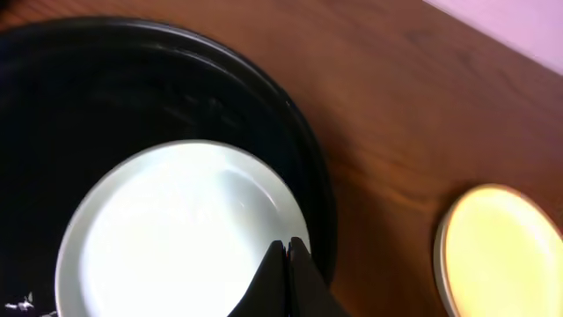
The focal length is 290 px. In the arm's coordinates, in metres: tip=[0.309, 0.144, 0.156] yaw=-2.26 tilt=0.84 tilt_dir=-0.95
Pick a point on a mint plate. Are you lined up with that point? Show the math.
Mint plate: pixel (177, 230)
Spot straight below the gripper: (225, 266)
Offset right in the image: about -0.042 m
Offset up in the image: about 0.028 m
Image right, in the arm's axes = (cos(yaw), sin(yaw)) = (cos(-2.26), sin(-2.26)) = (-0.636, -0.772)
Image up, in the arm's axes = (-sin(yaw), cos(yaw)) = (0.772, -0.636)
Move = offset right * image right + offset up * image up = -0.042 * (-0.636, -0.772) + 0.028 * (0.772, -0.636) = (0.048, 0.015) m
Target = tip + move = (0.309, 0.144) + (0.048, 0.015) = (0.357, 0.159) m
Length of the move = sqrt(0.048^2 + 0.015^2) = 0.050 m
Lined up (within 0.02 m)? 0.050 >= 0.02, so no
